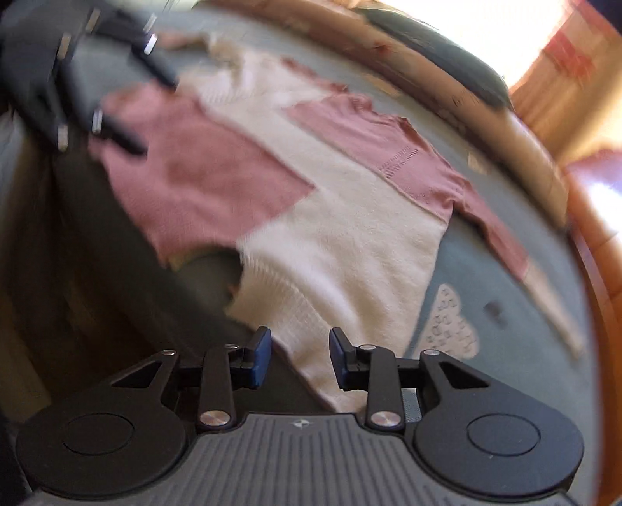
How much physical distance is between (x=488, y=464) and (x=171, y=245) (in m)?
0.21

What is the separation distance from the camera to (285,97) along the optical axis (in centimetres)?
39.3

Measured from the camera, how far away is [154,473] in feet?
0.12

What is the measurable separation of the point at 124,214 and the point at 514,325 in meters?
0.44

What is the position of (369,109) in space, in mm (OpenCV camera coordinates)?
(132, -315, 505)

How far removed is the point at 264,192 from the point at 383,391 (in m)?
0.21

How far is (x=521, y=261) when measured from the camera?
15.94 inches

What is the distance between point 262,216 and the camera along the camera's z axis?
0.23 metres

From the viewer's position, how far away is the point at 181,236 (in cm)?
19.6

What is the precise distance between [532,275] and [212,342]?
1.709ft

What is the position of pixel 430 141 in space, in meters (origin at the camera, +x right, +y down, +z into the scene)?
(0.288, -0.286, 0.564)

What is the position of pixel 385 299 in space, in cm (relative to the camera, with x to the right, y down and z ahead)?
(6.7, 2.6, 22.8)

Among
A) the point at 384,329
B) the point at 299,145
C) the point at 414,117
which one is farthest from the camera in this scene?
the point at 414,117

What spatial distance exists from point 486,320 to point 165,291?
1.051 feet

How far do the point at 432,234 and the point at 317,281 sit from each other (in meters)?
0.17

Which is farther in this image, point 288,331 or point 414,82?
point 414,82

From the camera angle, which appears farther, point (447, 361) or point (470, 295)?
point (470, 295)

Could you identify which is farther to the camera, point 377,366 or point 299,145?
point 299,145

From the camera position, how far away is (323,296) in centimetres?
21.1

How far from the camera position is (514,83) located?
1.45m

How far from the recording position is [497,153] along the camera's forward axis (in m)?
0.79

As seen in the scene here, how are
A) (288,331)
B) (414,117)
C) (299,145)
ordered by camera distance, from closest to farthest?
(288,331) → (299,145) → (414,117)

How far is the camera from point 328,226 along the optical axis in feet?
0.84
